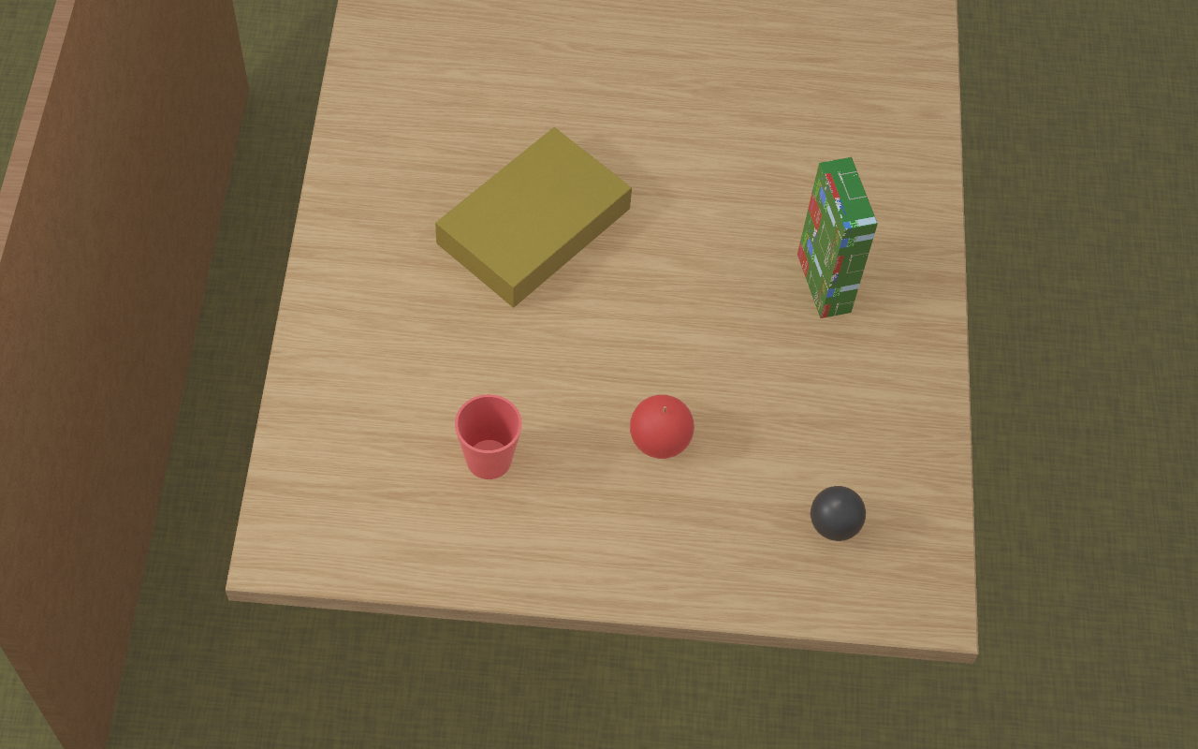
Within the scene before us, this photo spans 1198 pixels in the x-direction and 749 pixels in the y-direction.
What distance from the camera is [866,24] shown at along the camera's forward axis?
2275mm

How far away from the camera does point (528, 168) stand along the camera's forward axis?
82.32 inches

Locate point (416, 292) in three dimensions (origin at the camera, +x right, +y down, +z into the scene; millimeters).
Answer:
(-201, -90, 2051)

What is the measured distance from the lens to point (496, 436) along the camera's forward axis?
1.950m

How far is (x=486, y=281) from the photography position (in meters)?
2.052

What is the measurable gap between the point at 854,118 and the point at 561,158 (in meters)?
0.366

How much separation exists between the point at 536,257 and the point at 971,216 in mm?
1118

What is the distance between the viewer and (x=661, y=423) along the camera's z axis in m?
1.911

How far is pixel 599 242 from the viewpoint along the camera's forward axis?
6.872 ft

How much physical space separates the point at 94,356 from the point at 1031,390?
1.365 meters

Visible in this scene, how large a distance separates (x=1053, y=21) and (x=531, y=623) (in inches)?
68.41

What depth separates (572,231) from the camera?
6.724ft

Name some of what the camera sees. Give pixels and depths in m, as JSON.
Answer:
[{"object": "box", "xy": [836, 237], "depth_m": 1.940}]

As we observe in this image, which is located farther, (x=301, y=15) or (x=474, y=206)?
(x=301, y=15)

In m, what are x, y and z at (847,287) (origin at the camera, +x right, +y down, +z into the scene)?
(0.269, -0.094, 2.011)

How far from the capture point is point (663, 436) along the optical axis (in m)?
1.911

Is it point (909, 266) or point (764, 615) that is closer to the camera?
point (764, 615)

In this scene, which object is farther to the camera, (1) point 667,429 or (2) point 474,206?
(2) point 474,206
